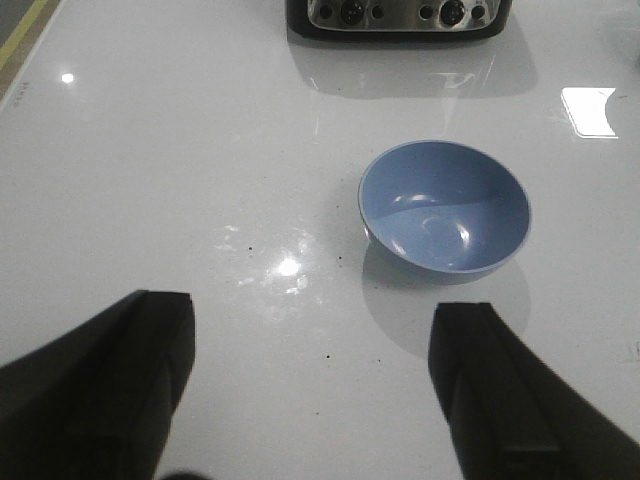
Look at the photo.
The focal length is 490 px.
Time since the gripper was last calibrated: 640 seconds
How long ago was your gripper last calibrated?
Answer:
My gripper was last calibrated 640 seconds ago.
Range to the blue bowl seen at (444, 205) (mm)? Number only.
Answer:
450
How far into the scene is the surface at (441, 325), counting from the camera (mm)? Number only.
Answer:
103
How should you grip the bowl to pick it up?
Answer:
Pinch its rim gently
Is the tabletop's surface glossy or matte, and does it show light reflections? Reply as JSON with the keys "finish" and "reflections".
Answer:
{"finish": "glossy", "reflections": true}
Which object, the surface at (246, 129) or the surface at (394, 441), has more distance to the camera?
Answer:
surface at (246, 129)
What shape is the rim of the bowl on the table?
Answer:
Round
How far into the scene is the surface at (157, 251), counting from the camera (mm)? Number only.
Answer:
424
